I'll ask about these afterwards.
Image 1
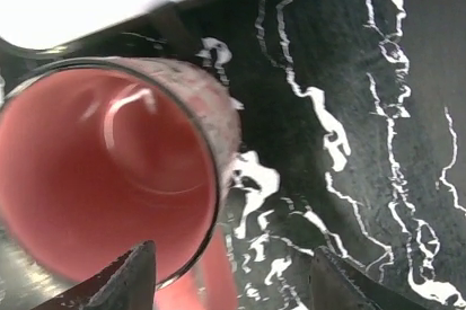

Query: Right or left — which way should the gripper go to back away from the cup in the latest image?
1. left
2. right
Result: 2
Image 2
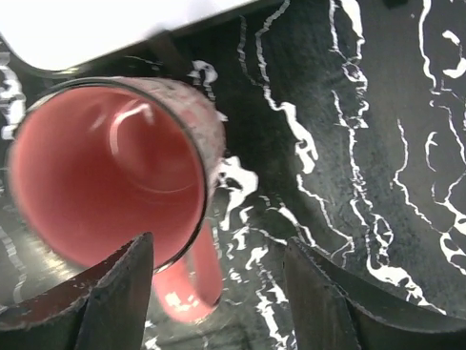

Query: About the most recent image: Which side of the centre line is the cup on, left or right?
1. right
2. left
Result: 2
